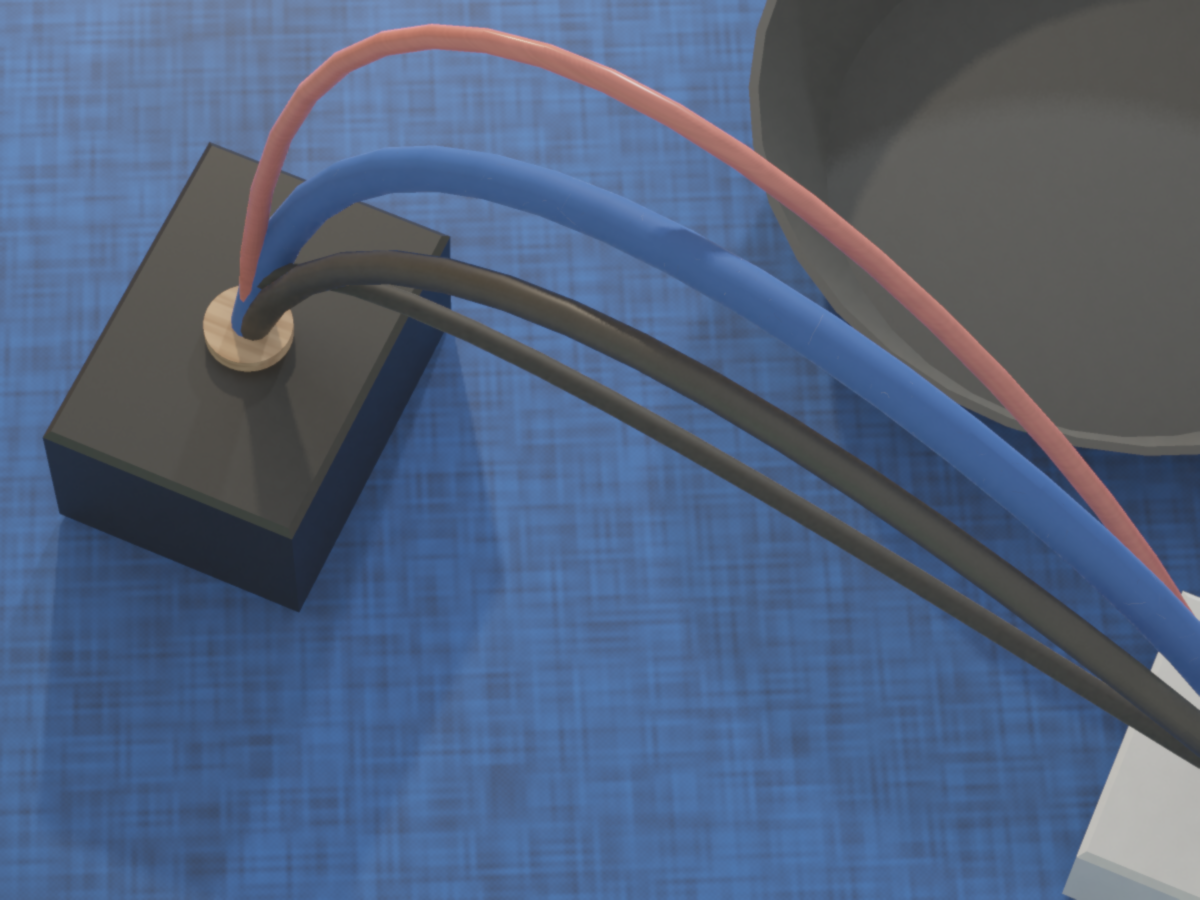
What is the distance between the camera and pixel [1045, 406]?
Answer:
117.5 cm.
Give me the depth of pixel [457, 208].
Answer:
120.6 cm.
Distance, pixel [1045, 406] to pixel [317, 659]?
Answer:
23.7 cm.
